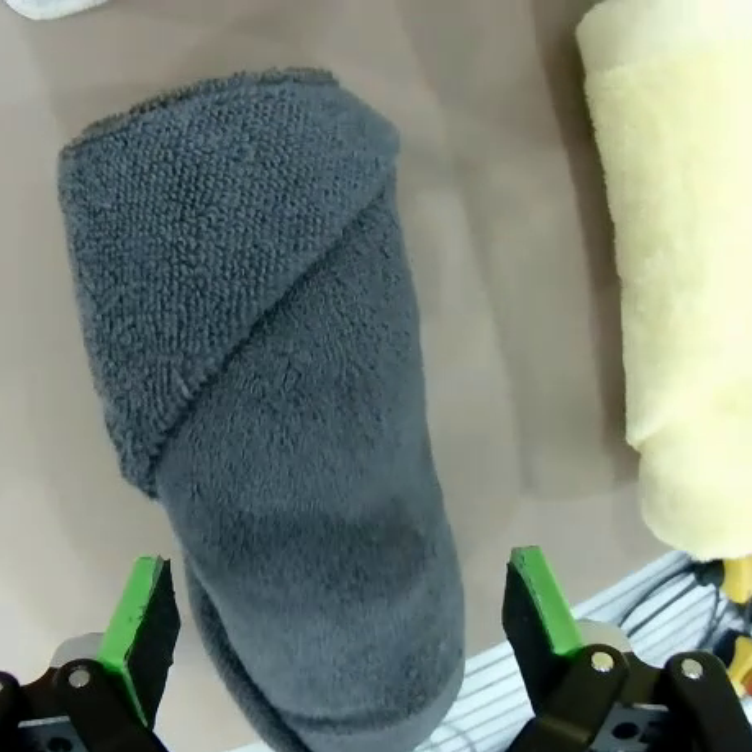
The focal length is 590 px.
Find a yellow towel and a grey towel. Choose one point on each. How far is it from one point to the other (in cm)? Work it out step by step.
Yellow towel: at (702, 279), depth ≈ 16.1 cm
Grey towel: at (269, 461), depth ≈ 13.2 cm
Gap across the image ≈ 14.2 cm
Depth gap = 16.1 - 13.2 = 2.9 cm
Total distance = √(gap across the image² + depth gap²) = √(14.2² + 2.9²) = 14.5 cm
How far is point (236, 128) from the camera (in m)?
0.10
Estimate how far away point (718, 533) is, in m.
0.20
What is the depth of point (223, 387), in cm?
12.5
